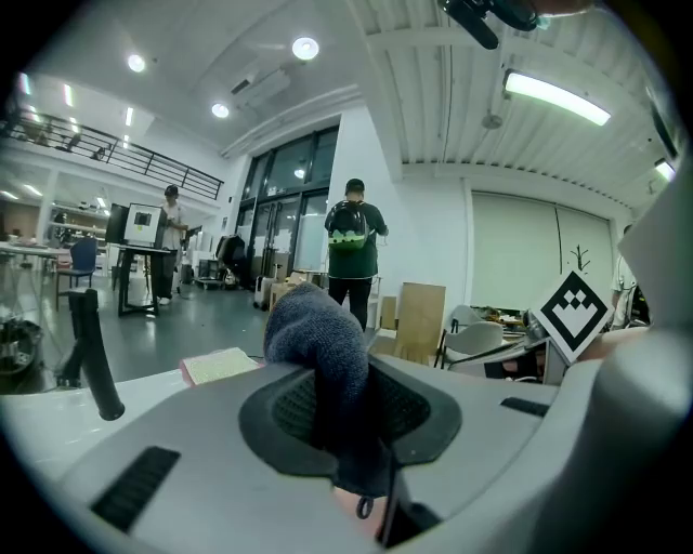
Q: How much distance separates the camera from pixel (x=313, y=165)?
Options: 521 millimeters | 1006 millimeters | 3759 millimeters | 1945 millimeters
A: 3759 millimeters
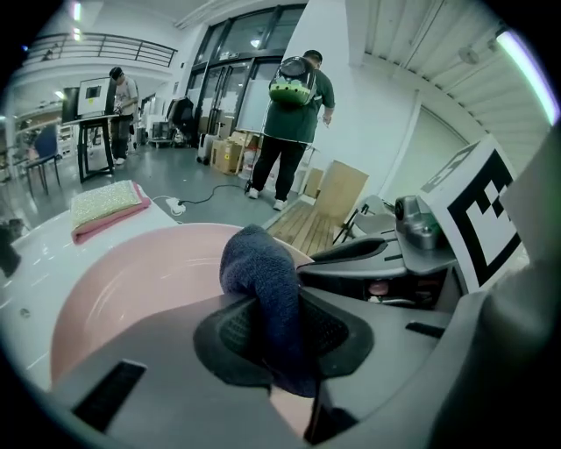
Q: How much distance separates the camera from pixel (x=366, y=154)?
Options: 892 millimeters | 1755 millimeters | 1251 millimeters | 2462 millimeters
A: 1755 millimeters
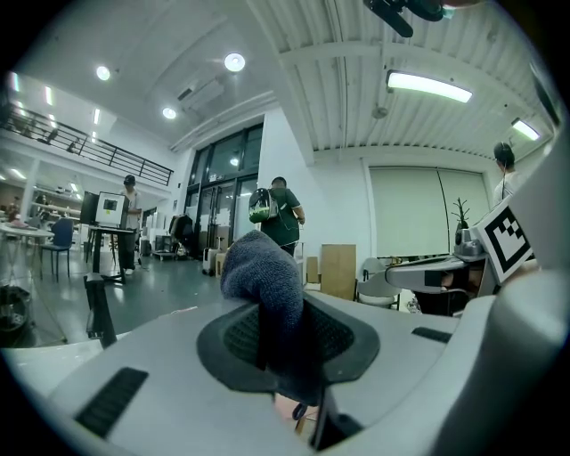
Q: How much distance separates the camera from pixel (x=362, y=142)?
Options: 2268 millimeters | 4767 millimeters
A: 2268 millimeters
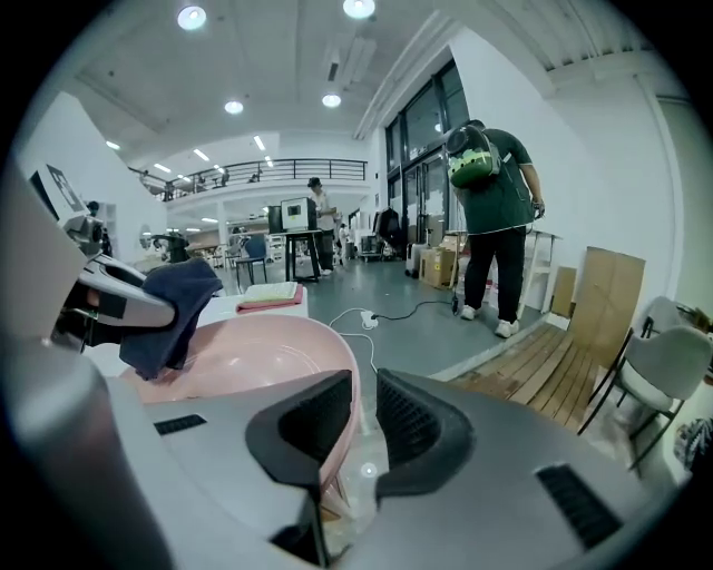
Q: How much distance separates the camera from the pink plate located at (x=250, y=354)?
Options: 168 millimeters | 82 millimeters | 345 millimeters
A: 168 millimeters
